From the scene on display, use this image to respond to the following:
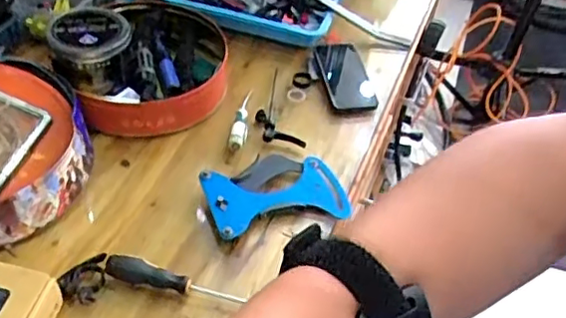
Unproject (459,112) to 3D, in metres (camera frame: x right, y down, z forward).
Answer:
(0.685, -0.180, 2.393)

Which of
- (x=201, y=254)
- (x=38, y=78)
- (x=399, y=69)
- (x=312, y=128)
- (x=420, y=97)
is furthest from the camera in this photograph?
(x=420, y=97)

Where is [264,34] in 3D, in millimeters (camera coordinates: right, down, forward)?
(-34, -227, 1135)

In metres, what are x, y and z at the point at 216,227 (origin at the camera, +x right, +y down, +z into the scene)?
(-0.087, 0.091, 0.799)

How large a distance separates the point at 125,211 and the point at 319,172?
11.18 inches

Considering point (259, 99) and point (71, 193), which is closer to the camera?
point (71, 193)

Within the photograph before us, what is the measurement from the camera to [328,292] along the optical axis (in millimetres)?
230

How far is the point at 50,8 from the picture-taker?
3.525ft

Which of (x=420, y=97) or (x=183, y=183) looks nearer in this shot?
(x=183, y=183)

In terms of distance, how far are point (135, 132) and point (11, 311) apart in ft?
1.15

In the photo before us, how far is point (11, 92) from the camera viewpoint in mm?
839

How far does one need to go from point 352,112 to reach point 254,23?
0.26m

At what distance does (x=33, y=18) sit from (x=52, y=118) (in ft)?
0.99

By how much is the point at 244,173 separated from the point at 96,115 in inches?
9.09

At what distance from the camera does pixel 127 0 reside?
1.09 meters

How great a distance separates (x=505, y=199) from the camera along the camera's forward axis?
281 mm

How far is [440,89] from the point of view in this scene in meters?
2.24

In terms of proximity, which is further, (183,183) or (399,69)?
(399,69)

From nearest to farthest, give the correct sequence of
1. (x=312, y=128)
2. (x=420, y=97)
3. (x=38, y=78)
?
(x=38, y=78) → (x=312, y=128) → (x=420, y=97)

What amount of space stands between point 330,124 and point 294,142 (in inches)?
3.43

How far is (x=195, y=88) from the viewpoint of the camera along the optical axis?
0.93 meters

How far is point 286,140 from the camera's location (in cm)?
94.6

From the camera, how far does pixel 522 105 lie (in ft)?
7.73
